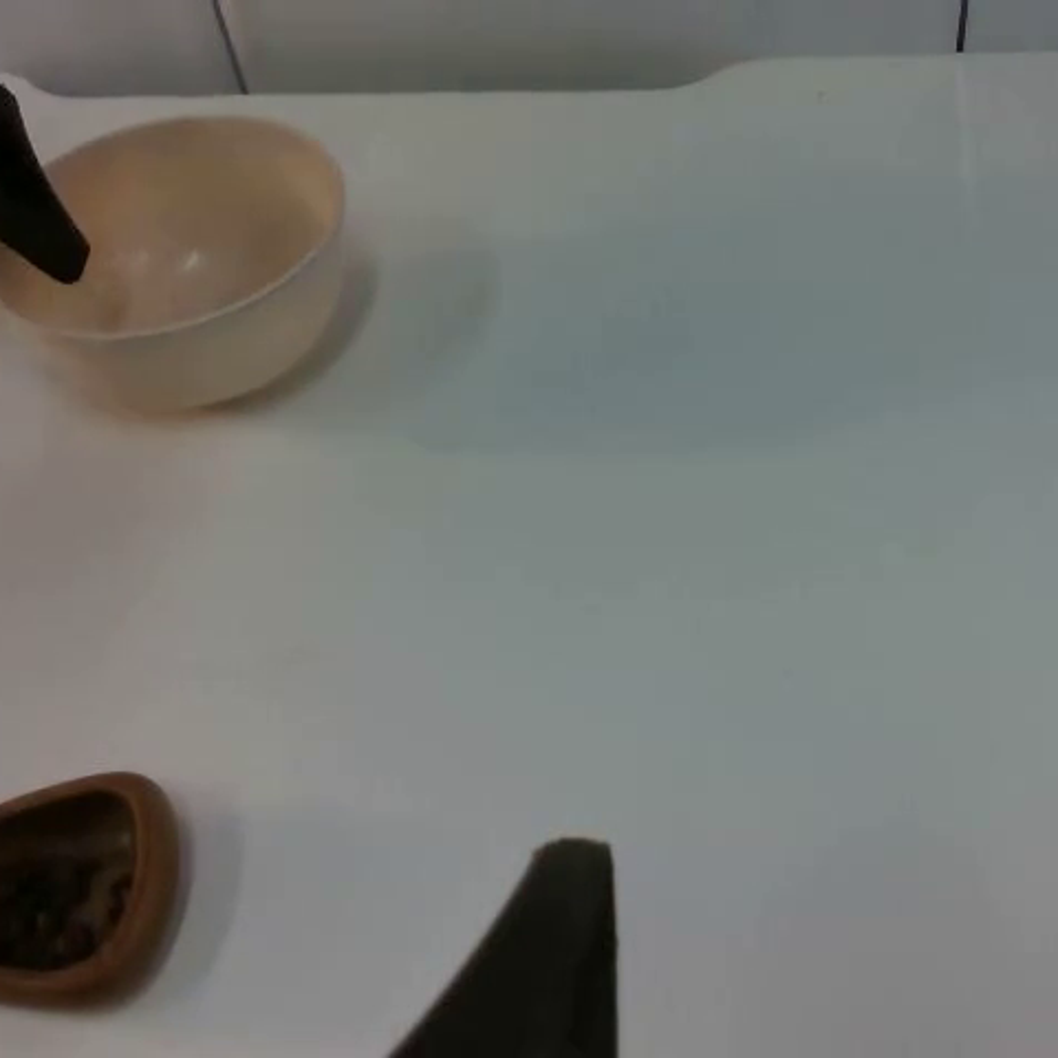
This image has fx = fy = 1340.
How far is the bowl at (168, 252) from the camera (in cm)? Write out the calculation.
Physical size ≈ 13.8 cm
Edge pixels: (78, 147), (302, 359)
Size in pixels = √((302 - 78)² + (359 - 147)²) = 308 px
Distance = focal length · physical size / size in pixels = 1340 · 13.8 / 308 = 60.0 cm
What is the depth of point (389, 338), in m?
0.605
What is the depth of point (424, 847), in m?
0.438
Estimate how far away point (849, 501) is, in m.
0.524
